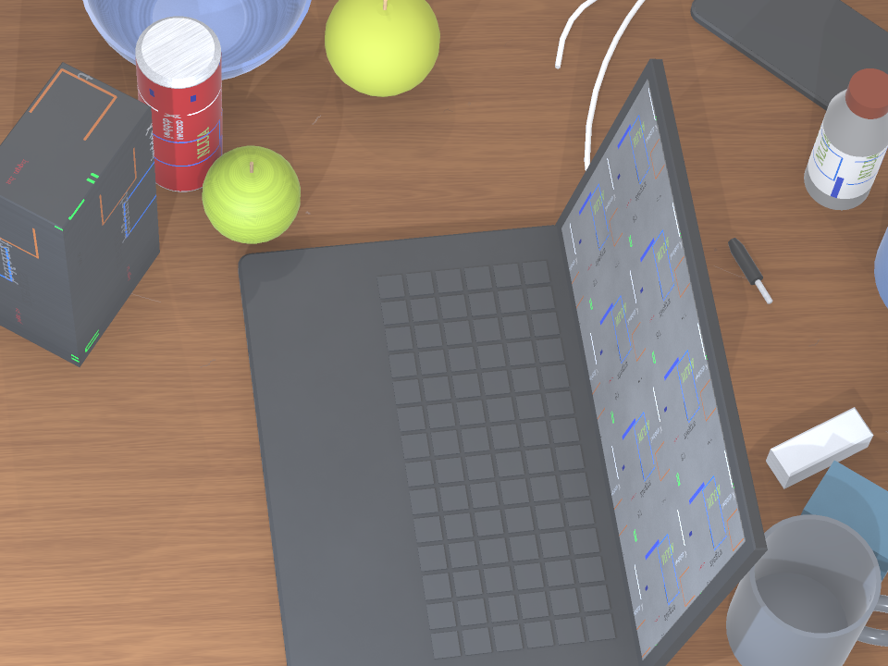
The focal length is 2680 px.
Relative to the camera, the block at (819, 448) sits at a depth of 1.68 metres.
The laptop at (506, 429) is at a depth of 1.68 metres.
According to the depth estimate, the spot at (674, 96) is 1.82 metres from the camera.
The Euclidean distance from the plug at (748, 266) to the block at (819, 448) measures 0.14 metres.
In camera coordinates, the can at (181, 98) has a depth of 1.66 metres.
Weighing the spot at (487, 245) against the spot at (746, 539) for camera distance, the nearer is the spot at (746, 539).
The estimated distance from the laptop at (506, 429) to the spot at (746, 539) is 0.26 metres.
